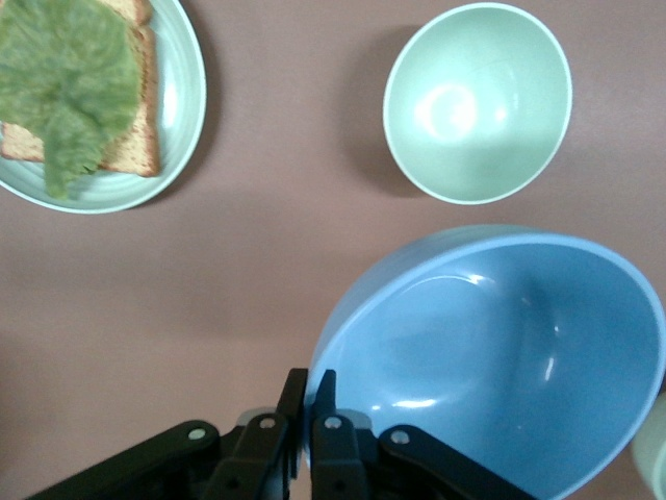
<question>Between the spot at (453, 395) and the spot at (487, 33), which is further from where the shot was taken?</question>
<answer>The spot at (487, 33).</answer>
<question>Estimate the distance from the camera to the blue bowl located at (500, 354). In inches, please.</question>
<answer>7.3 in.</answer>
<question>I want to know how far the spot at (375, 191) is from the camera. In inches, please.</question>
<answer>13.9 in.</answer>
